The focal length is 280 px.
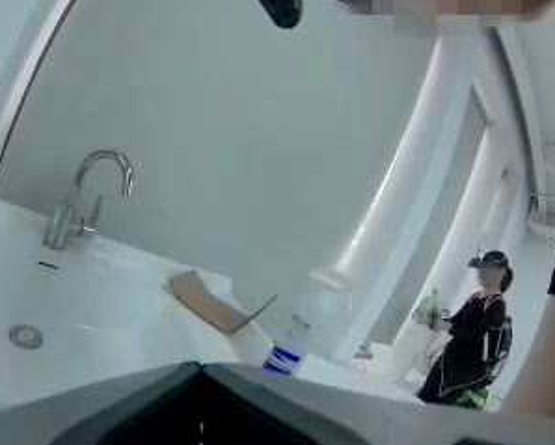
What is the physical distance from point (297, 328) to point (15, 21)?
0.88 meters

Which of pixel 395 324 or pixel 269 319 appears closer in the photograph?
pixel 269 319

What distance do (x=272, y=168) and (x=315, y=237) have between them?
41.8cm

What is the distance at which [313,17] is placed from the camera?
3.342ft

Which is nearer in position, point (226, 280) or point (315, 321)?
point (315, 321)

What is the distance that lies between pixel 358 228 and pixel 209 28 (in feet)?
3.78

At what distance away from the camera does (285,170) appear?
1.13 metres

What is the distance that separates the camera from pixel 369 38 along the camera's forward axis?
122.5 cm

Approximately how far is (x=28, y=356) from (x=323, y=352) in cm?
136.9

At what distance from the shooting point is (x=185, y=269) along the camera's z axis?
74.5cm

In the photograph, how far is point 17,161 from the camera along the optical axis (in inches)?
22.00

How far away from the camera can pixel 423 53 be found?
1.51 m

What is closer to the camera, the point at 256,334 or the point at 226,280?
the point at 256,334

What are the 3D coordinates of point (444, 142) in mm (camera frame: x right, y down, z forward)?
(930, -431, 1500)

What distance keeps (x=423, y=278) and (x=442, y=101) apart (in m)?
1.26

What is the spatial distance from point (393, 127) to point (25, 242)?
1.65 metres

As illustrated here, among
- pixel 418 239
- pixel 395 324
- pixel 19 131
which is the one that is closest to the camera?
pixel 19 131

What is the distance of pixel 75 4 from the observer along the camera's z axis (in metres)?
0.54

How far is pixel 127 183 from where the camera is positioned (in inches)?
19.10

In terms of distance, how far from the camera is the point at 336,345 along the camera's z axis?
1.42 metres

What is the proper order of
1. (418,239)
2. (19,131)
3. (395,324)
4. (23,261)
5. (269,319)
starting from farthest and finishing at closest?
(395,324)
(418,239)
(269,319)
(19,131)
(23,261)

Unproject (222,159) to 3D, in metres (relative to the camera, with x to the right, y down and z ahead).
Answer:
(-0.184, -0.222, 0.947)

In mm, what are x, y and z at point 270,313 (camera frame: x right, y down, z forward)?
(-20, 432, 1307)
